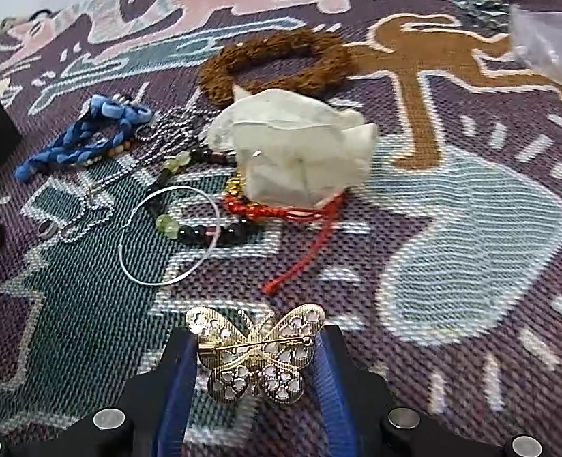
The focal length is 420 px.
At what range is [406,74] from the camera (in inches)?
9.68

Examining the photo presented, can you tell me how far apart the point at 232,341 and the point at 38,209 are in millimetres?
162

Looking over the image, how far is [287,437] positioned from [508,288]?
99mm

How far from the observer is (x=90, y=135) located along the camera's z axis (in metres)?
0.252

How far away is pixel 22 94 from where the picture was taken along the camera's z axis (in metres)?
0.330

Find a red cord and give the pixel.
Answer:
(316,251)

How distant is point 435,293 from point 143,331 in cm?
11.4

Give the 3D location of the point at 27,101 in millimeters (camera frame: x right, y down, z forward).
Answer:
(-225, -116, 315)

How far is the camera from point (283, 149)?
6.63 inches

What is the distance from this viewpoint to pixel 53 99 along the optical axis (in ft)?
1.004

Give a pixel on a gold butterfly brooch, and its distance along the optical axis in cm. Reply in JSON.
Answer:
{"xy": [289, 325], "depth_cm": 12.8}

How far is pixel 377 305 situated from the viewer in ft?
0.497

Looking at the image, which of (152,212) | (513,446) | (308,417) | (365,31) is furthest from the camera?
(365,31)

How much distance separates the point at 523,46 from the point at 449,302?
0.617 ft

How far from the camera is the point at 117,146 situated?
9.13 inches

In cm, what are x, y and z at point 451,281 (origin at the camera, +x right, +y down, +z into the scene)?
(6.6, 2.0, 15.2)

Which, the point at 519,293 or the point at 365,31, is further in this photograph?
the point at 365,31

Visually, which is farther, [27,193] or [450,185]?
[27,193]

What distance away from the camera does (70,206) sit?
21.2 cm
